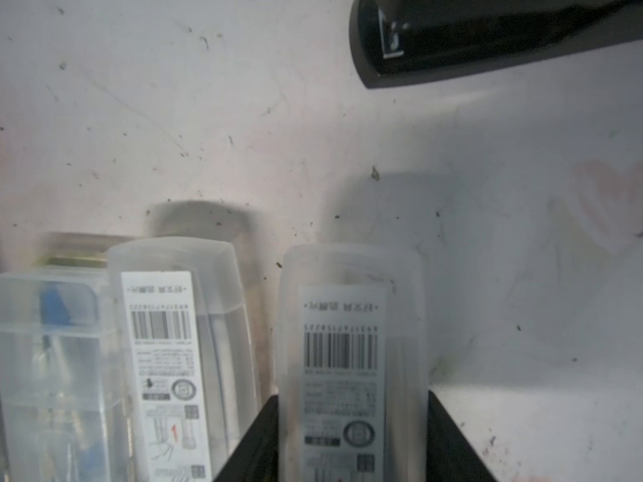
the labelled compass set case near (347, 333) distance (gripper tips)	0.041 meters
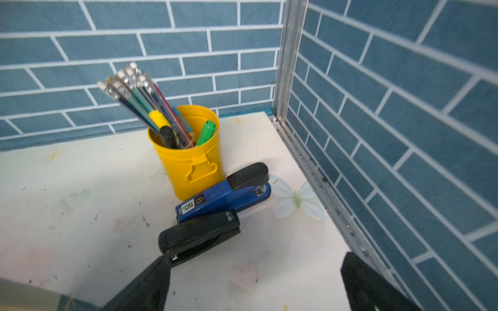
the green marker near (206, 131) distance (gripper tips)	0.157 meters
